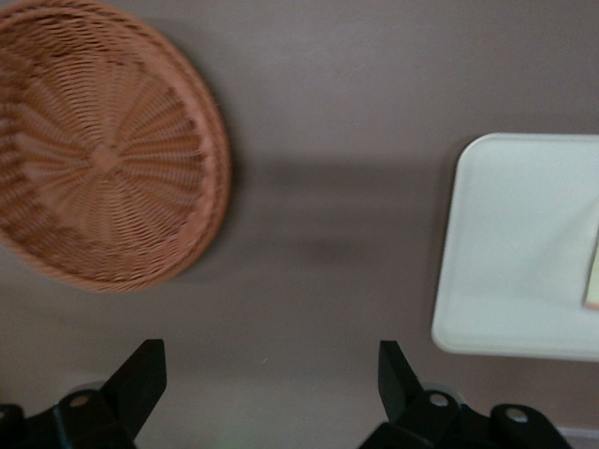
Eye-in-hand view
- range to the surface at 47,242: 42.4 cm
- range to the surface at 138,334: 49.9 cm
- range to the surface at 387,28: 35.4 cm
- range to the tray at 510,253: 41.4 cm
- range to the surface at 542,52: 34.9 cm
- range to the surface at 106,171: 41.5 cm
